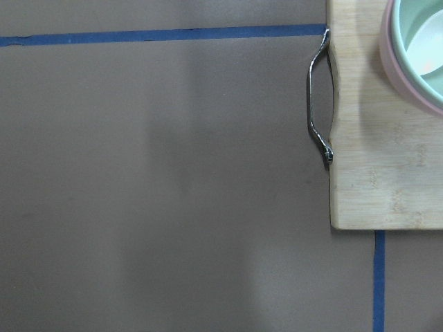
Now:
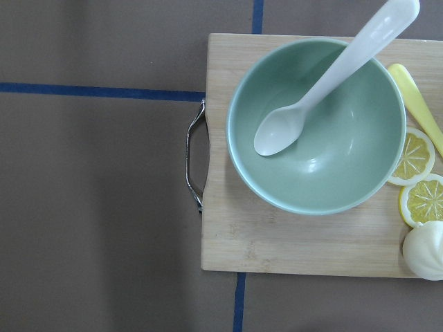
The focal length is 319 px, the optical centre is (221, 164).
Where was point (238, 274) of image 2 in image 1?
[376, 234]
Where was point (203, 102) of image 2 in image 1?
[326, 31]
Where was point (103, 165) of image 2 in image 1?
[211, 115]
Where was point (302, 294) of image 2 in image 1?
out of view
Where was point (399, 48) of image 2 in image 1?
out of view
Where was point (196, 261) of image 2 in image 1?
[323, 220]
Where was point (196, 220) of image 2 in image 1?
[321, 173]
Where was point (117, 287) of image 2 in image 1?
[230, 257]
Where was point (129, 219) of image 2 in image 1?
[242, 176]
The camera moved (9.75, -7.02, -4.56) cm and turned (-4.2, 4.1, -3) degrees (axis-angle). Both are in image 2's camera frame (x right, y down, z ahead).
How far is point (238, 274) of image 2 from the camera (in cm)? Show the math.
In image 1: (376, 234)
Lens distortion: small
Without the rotation = (376, 234) rotated by (4.2, -4.1, 3) degrees = (344, 215)
Shift in x = 344 - 238 = 106 px
Pixels from centre = 344 - 221 = 123 px
Depth = (focal length * move right - pixels from centre * move ahead) / shift = (319 * 9.75 - 123 * (-4.56)) / 106 = (3110.25 - (-560.88)) / 106 = 3671.13 / 106 = 34.6 cm
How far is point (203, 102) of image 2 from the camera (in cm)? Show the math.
In image 1: (326, 31)
Lens distortion: small
Without the rotation = (326, 31) rotated by (4.2, -4.1, 3) degrees = (312, 11)
Shift in x = 312 - 203 = 109 px
Pixels from centre = 312 - 221 = 91 px
Depth = (focal length * move right - pixels from centre * move ahead) / shift = (319 * 9.75 - 91 * (-4.56)) / 109 = (3110.25 - (-414.96)) / 109 = 3525.21 / 109 = 32.3 cm
